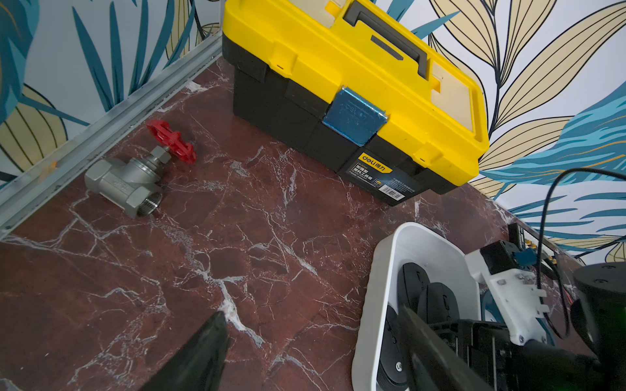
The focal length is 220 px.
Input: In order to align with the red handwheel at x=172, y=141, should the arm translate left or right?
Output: left
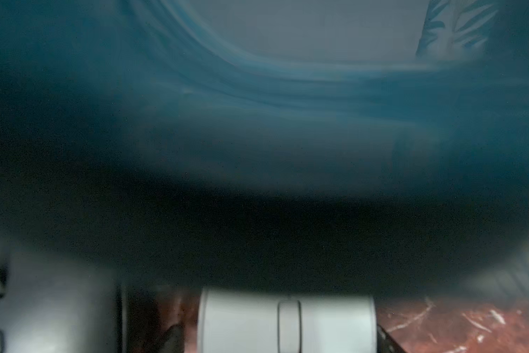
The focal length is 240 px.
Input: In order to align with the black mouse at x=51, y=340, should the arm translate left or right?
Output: left
